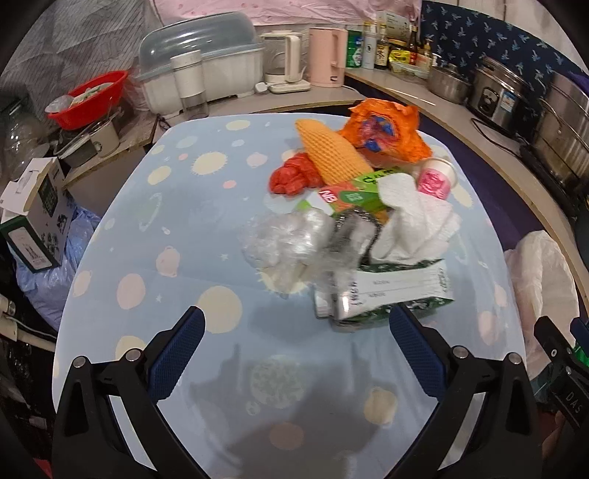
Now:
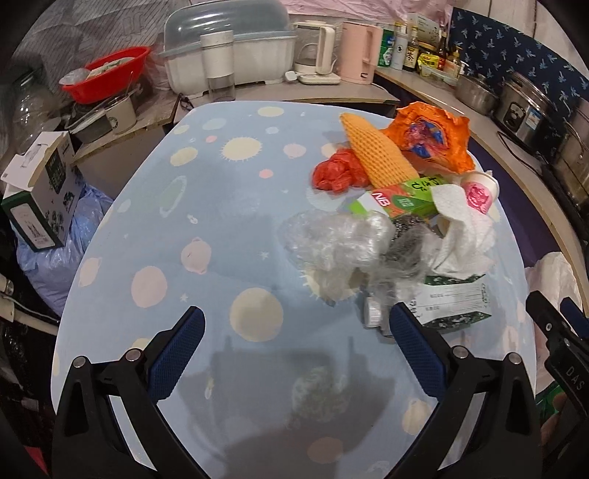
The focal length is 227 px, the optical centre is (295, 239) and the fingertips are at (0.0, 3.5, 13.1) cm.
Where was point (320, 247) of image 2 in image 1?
[265, 245]
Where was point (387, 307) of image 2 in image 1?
[332, 296]
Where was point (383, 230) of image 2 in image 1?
[319, 223]
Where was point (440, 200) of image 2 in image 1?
[386, 190]
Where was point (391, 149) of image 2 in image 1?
[344, 148]
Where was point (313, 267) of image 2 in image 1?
[264, 264]
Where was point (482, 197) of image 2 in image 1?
[437, 182]
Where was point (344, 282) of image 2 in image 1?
[292, 276]
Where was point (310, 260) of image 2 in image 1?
[259, 257]
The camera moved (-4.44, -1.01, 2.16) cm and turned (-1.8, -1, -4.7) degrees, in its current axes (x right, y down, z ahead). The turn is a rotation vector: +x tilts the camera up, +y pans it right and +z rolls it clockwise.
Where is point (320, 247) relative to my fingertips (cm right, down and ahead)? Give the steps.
Same point in image 1: (265, 245)
Lens distortion: small
With the camera's turn undone = (265, 245) rotated by (1.8, 1, 4.7) degrees = (269, 236)
Parallax in x = 269 − 320 = -51 px
Pixels from centre = 269 − 295 = -26 px
Depth = (focal length × move right − pixels from centre × move ahead) ÷ parallax = (227 × (-4.44) − (-26) × 2.16) ÷ (-51) = (-1007.88 − (-56.16)) ÷ (-51) = -951.72 ÷ (-51) = 18.7 cm
Right of the camera = (x − centre x) × depth ÷ focal length = (320 − 295) × 18.7 ÷ 227 = 2.1 cm
Down from the camera = (y − centre y) × depth ÷ focal length = (247 − 239) × 18.7 ÷ 227 = 0.7 cm
Offset = (right, down, depth) − fingertips = (2.1, 0.7, 18.7) − (0.0, 3.5, 13.1) = (2.1, -2.8, 5.6) cm
Would the fingertips close on that exact spot? no
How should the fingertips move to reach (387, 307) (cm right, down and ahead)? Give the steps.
Same point in image 1: (332, 296)
Lens distortion: too large to triangulate
Depth ≈ 17.3 cm
Right of the camera ≈ 7.8 cm
Down from the camera ≈ 5.7 cm
Offset = (right, down, depth) − fingertips = (7.8, 5.7, 17.3) − (0.0, 3.5, 13.1) = (7.8, 2.2, 4.2) cm
Would the fingertips close on that exact spot? no
